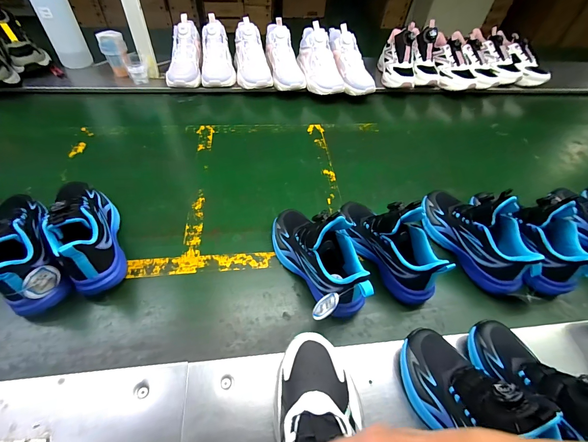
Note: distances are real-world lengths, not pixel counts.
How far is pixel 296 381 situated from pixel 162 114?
1.028 m

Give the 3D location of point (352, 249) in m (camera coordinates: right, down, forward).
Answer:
(0.093, 0.046, 0.474)

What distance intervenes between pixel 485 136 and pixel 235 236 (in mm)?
832

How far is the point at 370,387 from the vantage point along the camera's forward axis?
1.361 feet

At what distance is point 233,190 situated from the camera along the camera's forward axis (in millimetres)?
668

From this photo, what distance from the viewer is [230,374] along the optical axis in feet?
1.358

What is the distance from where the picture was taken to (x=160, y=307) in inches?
19.39

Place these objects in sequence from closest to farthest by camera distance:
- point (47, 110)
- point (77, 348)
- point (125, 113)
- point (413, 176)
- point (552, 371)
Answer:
point (552, 371) → point (77, 348) → point (413, 176) → point (47, 110) → point (125, 113)

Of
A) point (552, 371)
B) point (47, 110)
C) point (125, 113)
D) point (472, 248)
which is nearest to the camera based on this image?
point (552, 371)

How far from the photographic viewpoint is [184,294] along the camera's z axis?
0.506 meters

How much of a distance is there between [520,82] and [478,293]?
0.984 metres

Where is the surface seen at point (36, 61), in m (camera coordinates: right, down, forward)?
(-0.771, -0.478, 0.889)

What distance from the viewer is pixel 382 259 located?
0.518 meters

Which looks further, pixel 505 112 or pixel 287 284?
pixel 505 112

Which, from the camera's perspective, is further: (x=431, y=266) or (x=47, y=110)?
(x=47, y=110)

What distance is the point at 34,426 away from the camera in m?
0.367

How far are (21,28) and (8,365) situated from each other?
1.021 metres

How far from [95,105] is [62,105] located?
0.293ft

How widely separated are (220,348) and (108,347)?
167 millimetres

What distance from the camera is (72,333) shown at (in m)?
0.458

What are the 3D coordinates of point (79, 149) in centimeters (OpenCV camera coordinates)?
(-52.9, -17.7, 73.2)

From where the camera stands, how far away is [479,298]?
556 mm

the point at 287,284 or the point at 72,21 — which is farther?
the point at 72,21
